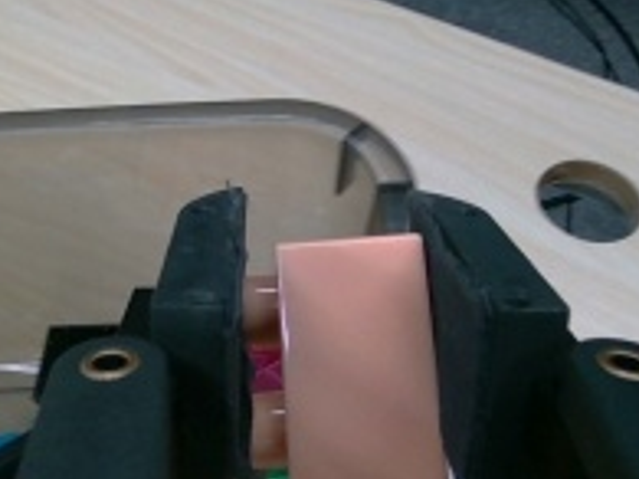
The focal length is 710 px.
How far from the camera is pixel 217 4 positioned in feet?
1.427

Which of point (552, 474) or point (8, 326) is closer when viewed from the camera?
point (552, 474)

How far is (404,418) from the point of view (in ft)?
0.294

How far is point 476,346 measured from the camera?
77 millimetres

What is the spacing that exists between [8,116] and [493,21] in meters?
1.307

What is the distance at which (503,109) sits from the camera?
38.4cm

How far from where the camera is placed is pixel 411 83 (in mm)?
395

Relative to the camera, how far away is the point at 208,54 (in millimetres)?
409

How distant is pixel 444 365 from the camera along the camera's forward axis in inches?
3.48

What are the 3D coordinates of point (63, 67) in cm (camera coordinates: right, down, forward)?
(-15.0, -10.1, 40.3)

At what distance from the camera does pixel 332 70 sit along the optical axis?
0.402 meters

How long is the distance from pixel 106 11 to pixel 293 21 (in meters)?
0.118

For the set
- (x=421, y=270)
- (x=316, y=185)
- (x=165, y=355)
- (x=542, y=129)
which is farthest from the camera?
(x=542, y=129)

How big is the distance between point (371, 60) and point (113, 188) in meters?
0.224

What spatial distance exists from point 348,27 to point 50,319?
240 millimetres

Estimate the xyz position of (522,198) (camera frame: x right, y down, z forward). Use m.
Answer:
(0.097, -0.020, 0.350)

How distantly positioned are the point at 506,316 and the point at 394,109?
32.0cm

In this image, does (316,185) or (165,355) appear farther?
(316,185)

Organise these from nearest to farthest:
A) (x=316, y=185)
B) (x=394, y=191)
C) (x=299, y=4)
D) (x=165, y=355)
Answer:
1. (x=165, y=355)
2. (x=394, y=191)
3. (x=316, y=185)
4. (x=299, y=4)

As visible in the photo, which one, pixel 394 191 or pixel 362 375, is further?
pixel 394 191

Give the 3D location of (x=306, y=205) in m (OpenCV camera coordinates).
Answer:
(-0.004, -0.011, 0.227)

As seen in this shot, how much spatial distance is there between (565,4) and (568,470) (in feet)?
4.887

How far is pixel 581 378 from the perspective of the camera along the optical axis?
71 mm
